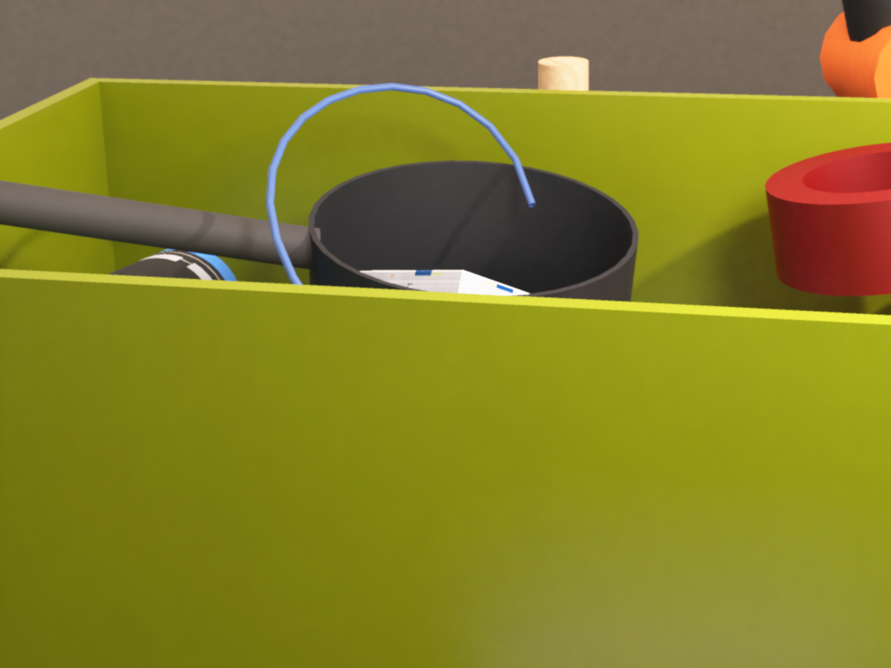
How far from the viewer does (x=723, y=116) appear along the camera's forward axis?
1069mm

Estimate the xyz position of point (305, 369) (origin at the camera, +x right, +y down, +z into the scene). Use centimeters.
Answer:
(-5.6, 1.4, 74.9)

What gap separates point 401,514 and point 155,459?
106 mm

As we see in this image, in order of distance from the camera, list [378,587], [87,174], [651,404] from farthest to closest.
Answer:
1. [87,174]
2. [378,587]
3. [651,404]

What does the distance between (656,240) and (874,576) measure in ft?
1.357

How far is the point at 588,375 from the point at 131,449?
0.197m

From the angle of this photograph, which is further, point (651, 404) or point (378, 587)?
point (378, 587)

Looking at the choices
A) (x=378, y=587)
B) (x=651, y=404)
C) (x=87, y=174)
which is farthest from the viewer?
(x=87, y=174)

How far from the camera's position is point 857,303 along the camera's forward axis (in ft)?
3.560

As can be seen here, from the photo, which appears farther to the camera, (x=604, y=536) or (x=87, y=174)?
(x=87, y=174)

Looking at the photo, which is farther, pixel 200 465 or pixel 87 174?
pixel 87 174

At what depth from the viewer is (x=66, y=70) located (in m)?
2.374

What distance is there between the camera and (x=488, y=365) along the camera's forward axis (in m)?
0.729

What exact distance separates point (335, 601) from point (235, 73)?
1618mm

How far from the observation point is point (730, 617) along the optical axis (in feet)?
2.422

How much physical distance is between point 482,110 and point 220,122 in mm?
165

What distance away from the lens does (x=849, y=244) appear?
92.9cm

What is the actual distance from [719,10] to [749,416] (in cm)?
205.7

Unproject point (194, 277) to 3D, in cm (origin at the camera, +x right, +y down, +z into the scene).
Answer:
(-14.1, -3.2, 105.7)

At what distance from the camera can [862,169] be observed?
1008 millimetres

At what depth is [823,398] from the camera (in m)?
0.700

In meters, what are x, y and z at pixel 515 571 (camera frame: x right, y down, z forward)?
(0.028, 0.095, 0.755)

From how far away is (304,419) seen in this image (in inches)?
29.77
